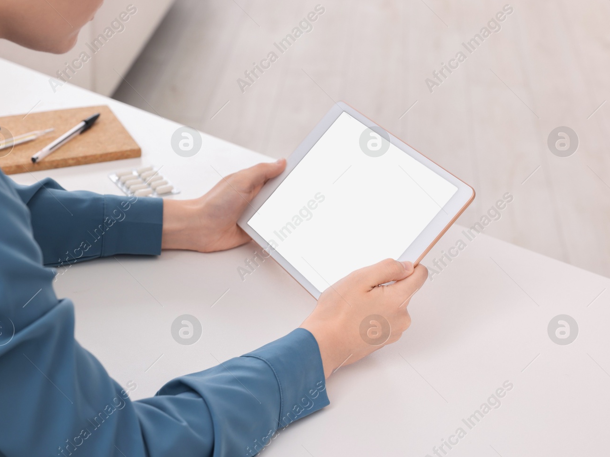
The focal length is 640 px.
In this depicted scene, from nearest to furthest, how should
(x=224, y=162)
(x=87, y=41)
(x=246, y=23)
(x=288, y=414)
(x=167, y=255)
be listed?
(x=288, y=414), (x=167, y=255), (x=224, y=162), (x=87, y=41), (x=246, y=23)

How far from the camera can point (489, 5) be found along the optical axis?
152 inches

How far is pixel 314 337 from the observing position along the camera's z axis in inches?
29.4

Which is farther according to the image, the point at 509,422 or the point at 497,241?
the point at 497,241

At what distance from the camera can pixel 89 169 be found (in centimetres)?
111

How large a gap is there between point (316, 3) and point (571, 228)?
2.12m

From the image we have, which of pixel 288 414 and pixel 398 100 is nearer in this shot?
pixel 288 414

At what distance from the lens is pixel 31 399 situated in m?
0.50

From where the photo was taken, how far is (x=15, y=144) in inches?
43.6

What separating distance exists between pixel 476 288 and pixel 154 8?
237 centimetres

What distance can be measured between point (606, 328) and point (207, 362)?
540mm

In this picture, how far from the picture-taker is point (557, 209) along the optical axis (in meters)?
2.33

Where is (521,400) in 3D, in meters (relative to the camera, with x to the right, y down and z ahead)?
(0.25, 0.20, 0.76)

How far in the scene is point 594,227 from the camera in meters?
2.27

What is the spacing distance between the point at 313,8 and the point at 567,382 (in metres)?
3.19

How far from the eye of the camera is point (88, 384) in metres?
0.54

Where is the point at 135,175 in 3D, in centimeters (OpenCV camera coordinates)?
(-29, -9, 110)

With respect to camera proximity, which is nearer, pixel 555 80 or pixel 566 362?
pixel 566 362

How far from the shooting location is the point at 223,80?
2.91m

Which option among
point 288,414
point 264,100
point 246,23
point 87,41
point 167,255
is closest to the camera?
point 288,414

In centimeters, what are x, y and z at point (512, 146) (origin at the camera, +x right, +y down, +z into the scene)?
(84, -33, 263)

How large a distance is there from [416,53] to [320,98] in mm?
724

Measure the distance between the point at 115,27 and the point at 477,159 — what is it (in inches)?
58.5
